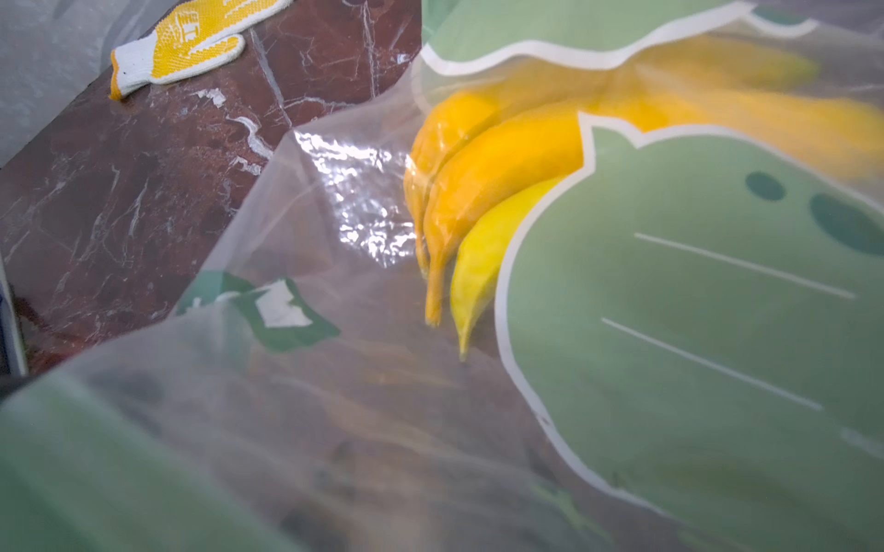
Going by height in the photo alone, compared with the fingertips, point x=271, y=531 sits lower.
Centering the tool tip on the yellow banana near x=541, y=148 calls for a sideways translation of 3.9 cm to the right.
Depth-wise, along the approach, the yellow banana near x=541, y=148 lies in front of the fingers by 6.0 cm.
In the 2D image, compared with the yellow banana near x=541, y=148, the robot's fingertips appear lower.
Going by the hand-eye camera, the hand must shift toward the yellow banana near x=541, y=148 up.
